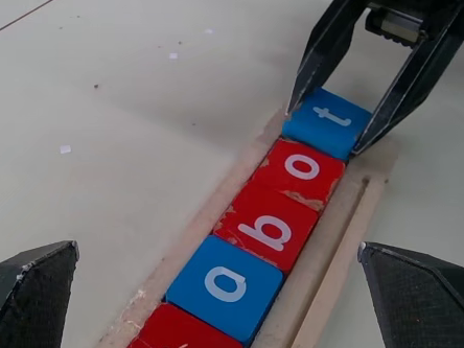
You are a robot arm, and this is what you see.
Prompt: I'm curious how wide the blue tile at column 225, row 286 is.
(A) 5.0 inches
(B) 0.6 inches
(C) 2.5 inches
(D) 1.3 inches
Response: (D) 1.3 inches

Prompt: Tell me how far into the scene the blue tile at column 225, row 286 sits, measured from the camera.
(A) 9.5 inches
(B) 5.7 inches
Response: (B) 5.7 inches

